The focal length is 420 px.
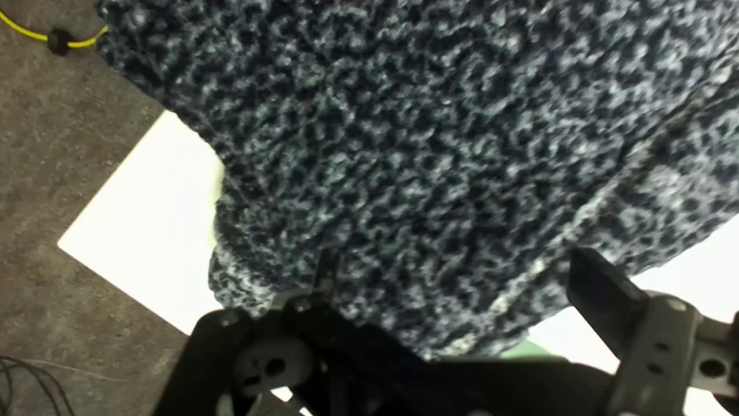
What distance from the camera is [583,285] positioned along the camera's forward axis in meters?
0.146

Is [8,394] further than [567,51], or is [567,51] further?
[8,394]

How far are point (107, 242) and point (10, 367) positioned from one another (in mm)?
1293

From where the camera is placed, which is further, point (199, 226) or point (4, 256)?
point (4, 256)

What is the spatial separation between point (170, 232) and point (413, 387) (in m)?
0.320

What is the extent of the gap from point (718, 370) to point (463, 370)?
2.99 inches

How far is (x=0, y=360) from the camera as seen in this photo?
122.6 centimetres

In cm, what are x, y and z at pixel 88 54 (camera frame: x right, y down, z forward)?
(-67.5, -36.8, 100.9)

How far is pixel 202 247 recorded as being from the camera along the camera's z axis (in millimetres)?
353

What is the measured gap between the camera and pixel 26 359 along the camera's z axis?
1.232 meters

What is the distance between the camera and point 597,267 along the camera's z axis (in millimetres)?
138

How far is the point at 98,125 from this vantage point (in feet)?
3.469

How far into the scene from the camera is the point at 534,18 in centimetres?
18.3

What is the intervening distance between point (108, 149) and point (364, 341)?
47.37 inches

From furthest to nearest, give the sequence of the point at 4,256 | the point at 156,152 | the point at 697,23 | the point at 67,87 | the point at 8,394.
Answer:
the point at 8,394 → the point at 4,256 → the point at 67,87 → the point at 156,152 → the point at 697,23

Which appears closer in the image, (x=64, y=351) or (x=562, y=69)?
(x=562, y=69)

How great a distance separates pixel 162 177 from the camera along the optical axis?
33.3 cm

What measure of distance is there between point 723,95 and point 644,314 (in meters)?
0.146

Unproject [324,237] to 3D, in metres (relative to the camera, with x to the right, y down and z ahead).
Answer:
(-0.025, 0.015, 0.220)

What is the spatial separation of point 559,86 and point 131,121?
1122 mm

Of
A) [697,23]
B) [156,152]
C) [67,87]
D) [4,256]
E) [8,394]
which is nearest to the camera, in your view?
[697,23]

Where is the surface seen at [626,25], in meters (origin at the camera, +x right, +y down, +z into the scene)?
(0.108, -0.079, 0.181)

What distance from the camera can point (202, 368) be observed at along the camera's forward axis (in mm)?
91
